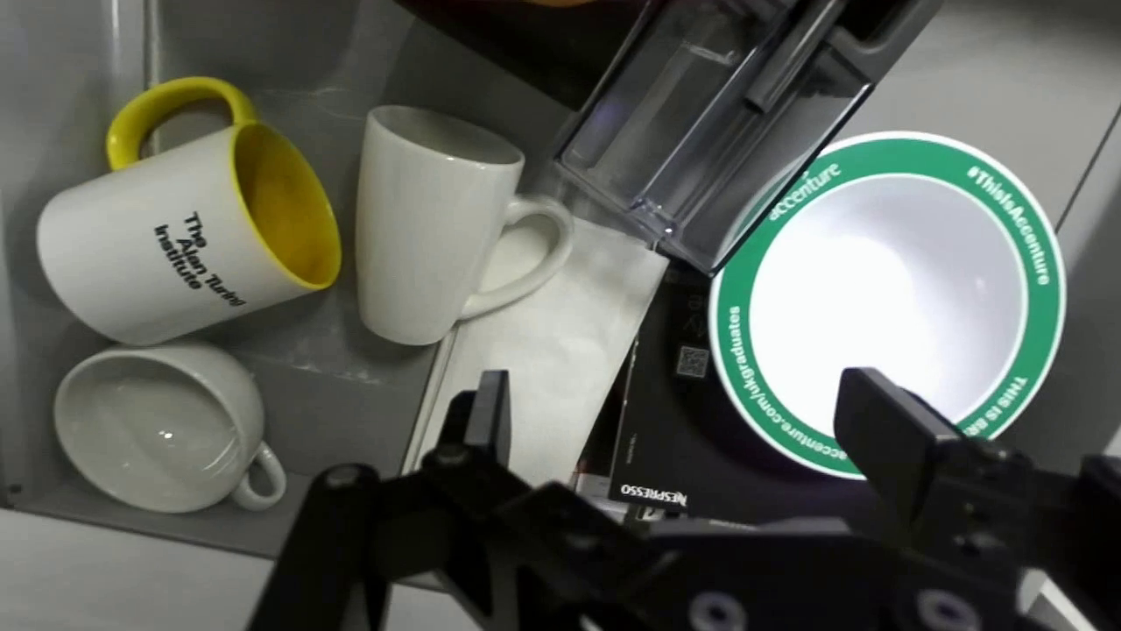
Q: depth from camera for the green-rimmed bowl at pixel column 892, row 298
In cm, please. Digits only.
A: 29.8
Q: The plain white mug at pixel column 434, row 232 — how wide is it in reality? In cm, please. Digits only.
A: 10.0
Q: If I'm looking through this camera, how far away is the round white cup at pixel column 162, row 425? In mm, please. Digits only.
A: 346
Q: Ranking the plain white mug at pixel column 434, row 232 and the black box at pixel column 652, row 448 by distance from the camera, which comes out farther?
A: black box
